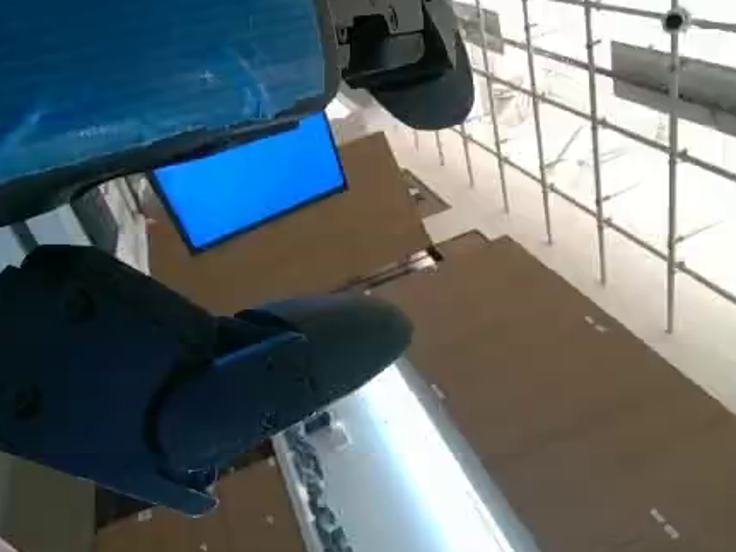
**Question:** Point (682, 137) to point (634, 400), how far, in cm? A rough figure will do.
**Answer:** Roughly 122 centimeters.

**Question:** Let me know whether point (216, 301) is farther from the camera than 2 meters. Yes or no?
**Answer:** Yes

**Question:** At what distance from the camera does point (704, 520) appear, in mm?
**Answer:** That's 2259 millimeters.

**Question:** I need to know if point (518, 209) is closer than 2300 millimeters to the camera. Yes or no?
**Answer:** No

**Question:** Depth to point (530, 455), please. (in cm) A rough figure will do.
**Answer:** Point (530, 455) sits about 268 centimeters away.

